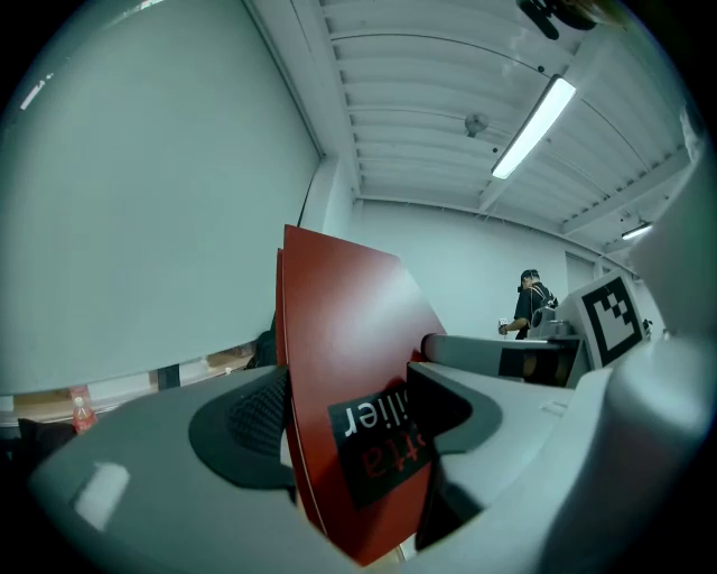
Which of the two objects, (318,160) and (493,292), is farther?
(493,292)

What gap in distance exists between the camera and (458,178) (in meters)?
1.864

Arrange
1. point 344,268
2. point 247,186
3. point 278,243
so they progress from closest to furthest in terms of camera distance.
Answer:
point 344,268, point 247,186, point 278,243

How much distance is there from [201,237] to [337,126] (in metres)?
1.494

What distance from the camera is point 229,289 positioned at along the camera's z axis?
0.830 meters

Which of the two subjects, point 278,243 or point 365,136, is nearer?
point 278,243

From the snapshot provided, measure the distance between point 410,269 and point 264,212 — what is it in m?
1.945

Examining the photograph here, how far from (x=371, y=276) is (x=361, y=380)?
77 mm

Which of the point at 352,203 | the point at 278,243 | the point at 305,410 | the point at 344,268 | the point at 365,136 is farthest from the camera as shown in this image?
the point at 352,203

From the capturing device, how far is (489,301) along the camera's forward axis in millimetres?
2090

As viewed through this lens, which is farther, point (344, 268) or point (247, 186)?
point (247, 186)

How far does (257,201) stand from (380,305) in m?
1.130

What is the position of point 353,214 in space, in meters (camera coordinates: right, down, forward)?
(0.017, -1.081, 2.553)

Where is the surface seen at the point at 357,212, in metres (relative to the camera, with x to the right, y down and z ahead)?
(0.087, -1.115, 2.544)

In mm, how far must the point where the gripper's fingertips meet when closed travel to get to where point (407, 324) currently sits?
43

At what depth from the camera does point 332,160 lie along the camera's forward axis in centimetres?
156.0

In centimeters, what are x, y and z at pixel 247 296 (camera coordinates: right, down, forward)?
(-68.1, 8.8, 98.7)

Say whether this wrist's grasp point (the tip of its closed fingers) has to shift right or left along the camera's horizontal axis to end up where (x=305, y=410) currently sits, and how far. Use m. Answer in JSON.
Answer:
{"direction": "left", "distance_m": 0.030}

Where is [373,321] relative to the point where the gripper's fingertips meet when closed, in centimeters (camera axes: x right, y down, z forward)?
(0.7, -2.7, 0.3)

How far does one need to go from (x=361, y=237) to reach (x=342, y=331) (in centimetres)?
250.0

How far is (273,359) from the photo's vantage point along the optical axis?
1.074 m

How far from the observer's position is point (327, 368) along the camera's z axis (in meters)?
0.082

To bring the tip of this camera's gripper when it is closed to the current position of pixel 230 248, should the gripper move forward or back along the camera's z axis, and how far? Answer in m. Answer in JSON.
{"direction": "forward", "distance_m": 0.685}

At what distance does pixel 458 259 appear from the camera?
7.354ft

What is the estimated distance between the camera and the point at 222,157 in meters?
0.581

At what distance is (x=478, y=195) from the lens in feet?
6.697

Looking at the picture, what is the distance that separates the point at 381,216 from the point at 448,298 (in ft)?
5.173
